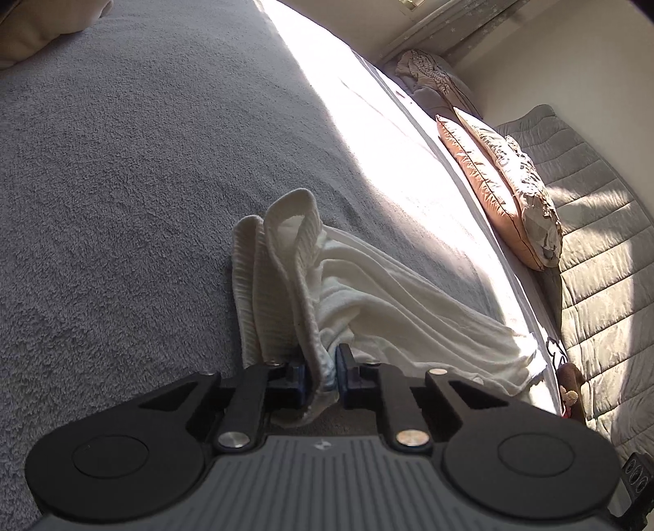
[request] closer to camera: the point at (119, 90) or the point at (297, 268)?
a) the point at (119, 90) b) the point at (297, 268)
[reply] b)
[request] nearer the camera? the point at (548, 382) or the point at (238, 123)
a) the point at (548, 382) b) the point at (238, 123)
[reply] b)
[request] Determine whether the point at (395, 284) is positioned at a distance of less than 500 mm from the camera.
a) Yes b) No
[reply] a)
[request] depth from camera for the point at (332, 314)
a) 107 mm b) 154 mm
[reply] b)
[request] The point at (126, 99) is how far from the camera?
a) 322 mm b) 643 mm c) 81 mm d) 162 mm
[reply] d)
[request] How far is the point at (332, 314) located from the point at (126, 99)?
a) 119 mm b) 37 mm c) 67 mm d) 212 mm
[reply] d)
